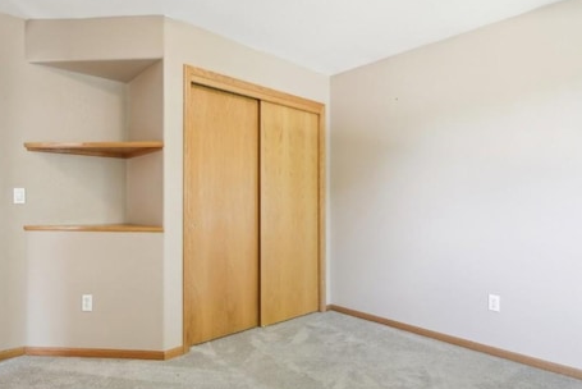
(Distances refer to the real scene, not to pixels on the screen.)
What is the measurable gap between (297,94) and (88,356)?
2.71m

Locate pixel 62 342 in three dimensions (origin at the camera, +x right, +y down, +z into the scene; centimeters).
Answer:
(-161, 104, 244)

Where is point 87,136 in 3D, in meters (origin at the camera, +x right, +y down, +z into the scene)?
(-1.58, -0.45, 2.76)

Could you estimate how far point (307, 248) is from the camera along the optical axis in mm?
3527

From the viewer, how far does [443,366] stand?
241 cm

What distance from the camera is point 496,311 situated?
2.63m

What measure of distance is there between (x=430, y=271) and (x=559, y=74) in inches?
63.0

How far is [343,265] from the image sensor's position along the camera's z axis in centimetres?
360

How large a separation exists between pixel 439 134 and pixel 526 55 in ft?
2.41

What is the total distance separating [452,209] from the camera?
2867 mm

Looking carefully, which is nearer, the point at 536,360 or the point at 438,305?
the point at 536,360

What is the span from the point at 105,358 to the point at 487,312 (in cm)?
272

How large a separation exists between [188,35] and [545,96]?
8.05 feet

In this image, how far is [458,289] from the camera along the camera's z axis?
2.82m

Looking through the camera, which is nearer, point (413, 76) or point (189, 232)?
point (189, 232)

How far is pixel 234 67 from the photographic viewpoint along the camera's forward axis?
2.91 metres

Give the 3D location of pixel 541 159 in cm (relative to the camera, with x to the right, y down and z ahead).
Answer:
(163, -23, 246)

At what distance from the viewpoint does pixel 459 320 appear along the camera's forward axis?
2.79m

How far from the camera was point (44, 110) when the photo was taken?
2.57 metres

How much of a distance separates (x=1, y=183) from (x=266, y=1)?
2.15 meters
